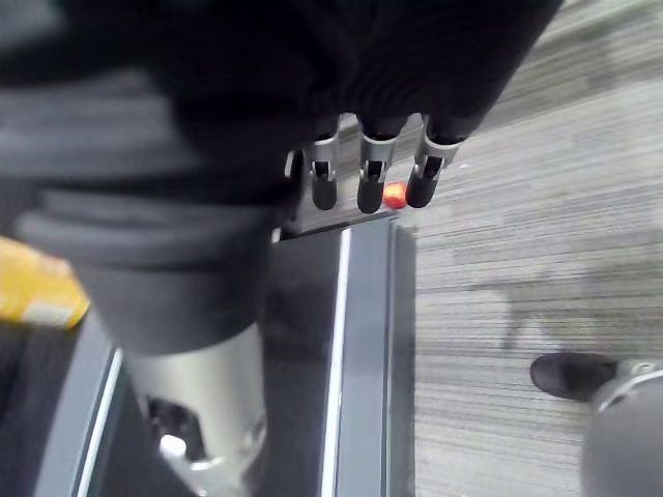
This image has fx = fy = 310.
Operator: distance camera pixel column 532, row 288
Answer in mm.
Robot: approx. 552 mm
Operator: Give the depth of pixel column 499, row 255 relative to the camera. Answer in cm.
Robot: approx. 59.4 cm
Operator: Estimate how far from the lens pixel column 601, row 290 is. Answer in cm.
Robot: approx. 50.0 cm
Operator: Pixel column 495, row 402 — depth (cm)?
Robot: approx. 53.6 cm
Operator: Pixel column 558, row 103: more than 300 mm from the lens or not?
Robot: yes
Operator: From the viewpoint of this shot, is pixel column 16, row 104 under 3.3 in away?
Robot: yes
